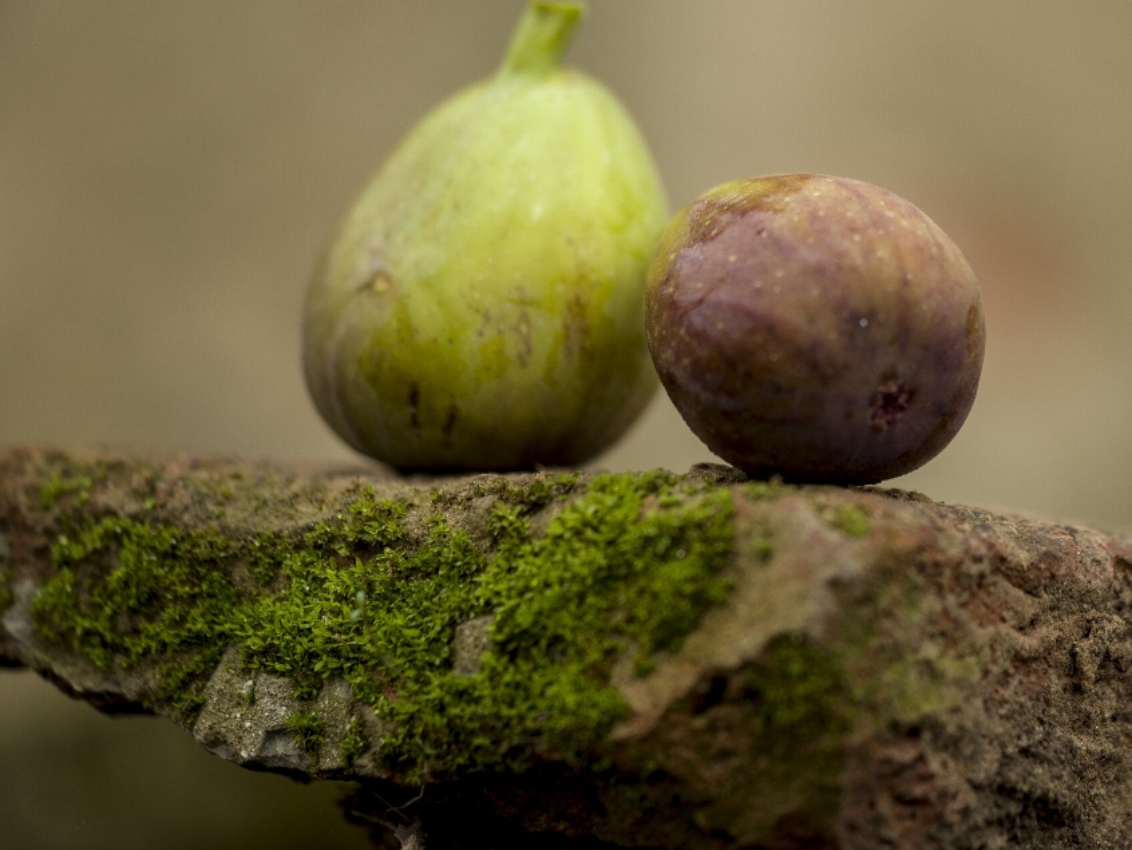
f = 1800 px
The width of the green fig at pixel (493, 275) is four centimetres.
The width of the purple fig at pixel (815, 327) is four centimetres.
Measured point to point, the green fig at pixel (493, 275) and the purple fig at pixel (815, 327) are five centimetres apart.
